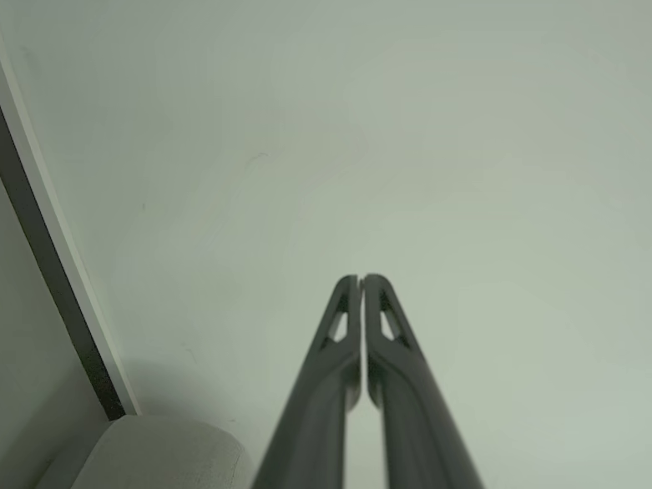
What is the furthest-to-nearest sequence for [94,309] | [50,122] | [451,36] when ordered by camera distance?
[94,309] > [50,122] > [451,36]

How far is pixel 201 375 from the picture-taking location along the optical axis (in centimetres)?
78.9

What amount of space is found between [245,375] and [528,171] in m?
0.607

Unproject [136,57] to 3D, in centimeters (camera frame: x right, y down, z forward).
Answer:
(-23.6, -23.4, 52.3)

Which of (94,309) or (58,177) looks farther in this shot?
(94,309)

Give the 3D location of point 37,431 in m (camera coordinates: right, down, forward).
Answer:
(-0.472, 0.306, 0.671)

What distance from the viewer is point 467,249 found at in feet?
2.052

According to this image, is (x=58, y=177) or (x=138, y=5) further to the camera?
(x=58, y=177)

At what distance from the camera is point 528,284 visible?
64.7 cm

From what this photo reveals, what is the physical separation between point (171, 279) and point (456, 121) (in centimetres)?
50.4

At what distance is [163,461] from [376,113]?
606 mm

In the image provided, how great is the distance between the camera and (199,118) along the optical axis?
555 millimetres

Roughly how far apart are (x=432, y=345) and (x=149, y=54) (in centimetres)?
62.1

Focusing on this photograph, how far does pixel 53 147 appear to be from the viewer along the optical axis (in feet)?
1.928

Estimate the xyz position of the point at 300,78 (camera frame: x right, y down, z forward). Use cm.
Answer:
(-3.2, -21.1, 52.1)

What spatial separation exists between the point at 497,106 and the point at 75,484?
80.1cm

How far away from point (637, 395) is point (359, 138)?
0.741 meters

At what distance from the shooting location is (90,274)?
69.1cm

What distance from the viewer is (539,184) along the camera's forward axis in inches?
22.36

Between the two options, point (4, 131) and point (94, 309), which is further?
point (94, 309)

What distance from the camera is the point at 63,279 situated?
2.267 ft

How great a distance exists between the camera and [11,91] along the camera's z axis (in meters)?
0.544

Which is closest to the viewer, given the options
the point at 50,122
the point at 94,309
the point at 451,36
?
the point at 451,36
